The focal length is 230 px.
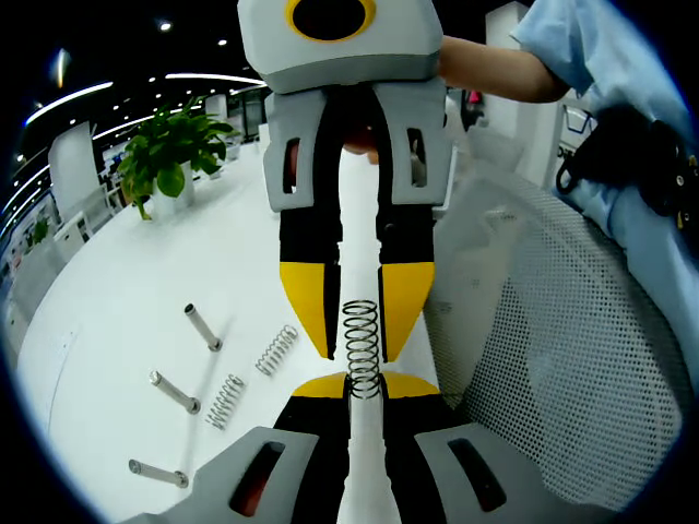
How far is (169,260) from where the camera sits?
0.314 metres

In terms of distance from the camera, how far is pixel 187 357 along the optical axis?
0.181m

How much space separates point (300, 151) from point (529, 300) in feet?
0.651

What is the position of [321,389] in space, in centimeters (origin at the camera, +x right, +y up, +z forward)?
(-1.5, -5.1, 8.5)

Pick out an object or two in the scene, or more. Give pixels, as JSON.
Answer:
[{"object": "mesh chair", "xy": [546, 361]}]

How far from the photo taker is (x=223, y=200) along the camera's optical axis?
51.7cm

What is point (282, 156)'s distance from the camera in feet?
0.303

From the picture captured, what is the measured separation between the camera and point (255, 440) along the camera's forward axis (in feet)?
0.155

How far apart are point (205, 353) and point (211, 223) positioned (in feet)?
1.075

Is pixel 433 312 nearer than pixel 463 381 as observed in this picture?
No

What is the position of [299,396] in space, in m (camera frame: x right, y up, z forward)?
(-0.023, -0.051, 0.077)

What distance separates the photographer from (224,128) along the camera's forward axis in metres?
0.424

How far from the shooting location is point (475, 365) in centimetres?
18.2

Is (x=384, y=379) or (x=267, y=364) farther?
(x=267, y=364)

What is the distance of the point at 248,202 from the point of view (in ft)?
1.610

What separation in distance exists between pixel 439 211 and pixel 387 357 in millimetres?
68

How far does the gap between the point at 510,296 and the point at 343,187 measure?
1.513 ft

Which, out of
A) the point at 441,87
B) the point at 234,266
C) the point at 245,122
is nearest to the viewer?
the point at 441,87
